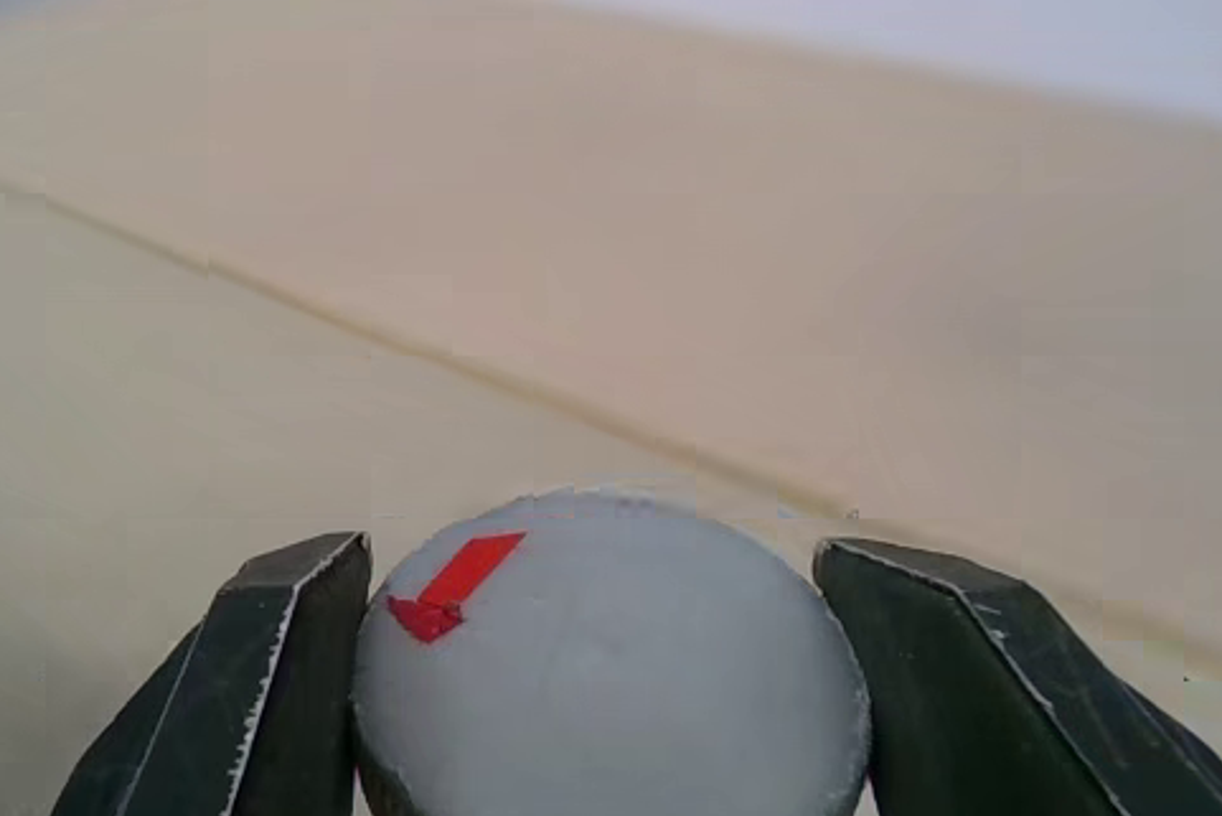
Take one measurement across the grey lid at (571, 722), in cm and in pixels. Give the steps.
Physical span ~ 4.3 cm
Edges: (355, 707), (867, 744)
Span in the image = sqrt((867 - 355)**2 + (744 - 707)**2) = 513 px
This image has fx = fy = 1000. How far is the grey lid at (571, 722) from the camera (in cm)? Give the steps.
Distance = focal length * physical span / span in the image = 1000 * 4.3 / 513 = 8.4 cm
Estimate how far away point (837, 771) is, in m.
0.079
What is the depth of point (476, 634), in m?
0.089
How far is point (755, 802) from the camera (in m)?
0.076
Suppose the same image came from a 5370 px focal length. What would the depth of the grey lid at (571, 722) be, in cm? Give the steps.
Distance = focal length * physical span / span in the image = 5370 * 4.3 / 513 = 45.0 cm
